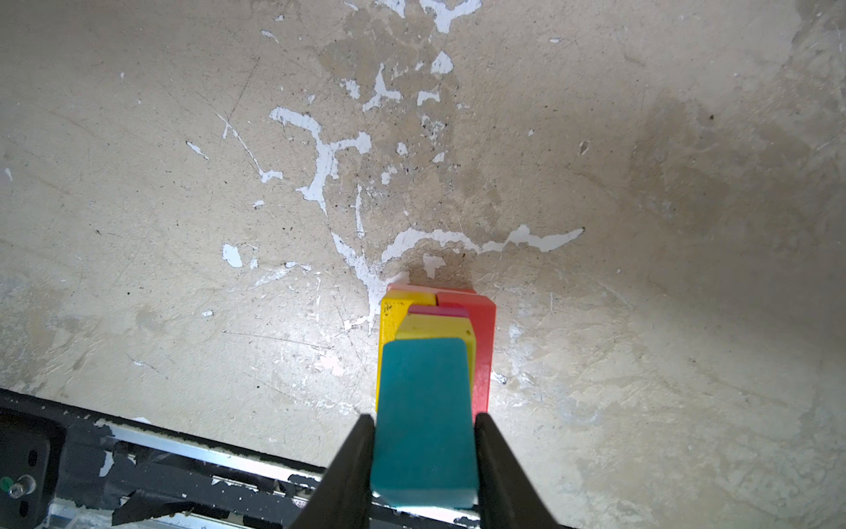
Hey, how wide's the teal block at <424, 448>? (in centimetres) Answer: 2.9
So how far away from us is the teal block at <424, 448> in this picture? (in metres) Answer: 0.085
